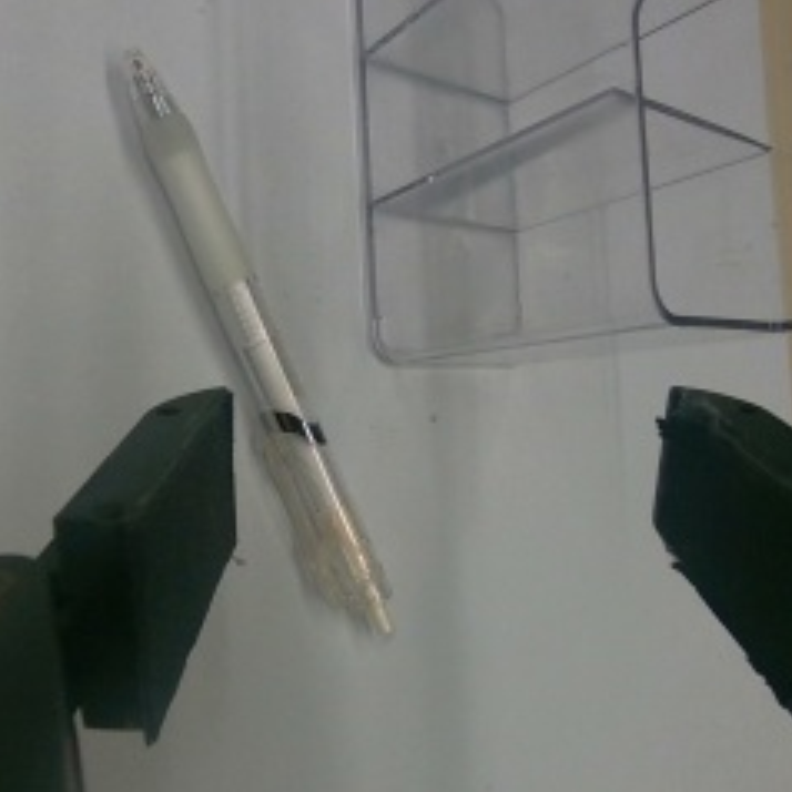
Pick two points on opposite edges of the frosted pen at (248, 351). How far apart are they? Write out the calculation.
Physical span ≈ 14.2 cm
Endpoints: (127, 69), (364, 623)
Span in pixels = √((364 - 127)² + (623 - 69)²) = 603 px
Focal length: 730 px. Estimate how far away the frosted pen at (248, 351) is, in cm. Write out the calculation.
Depth = focal length × physical span / span in pixels = 730 × 14.2 / 603 = 17.2 cm
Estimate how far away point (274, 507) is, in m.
0.18
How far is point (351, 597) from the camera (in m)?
0.18
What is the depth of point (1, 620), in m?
0.06
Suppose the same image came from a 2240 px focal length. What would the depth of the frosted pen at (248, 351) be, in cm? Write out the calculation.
Depth = focal length × physical span / span in pixels = 2240 × 14.2 / 603 = 52.7 cm
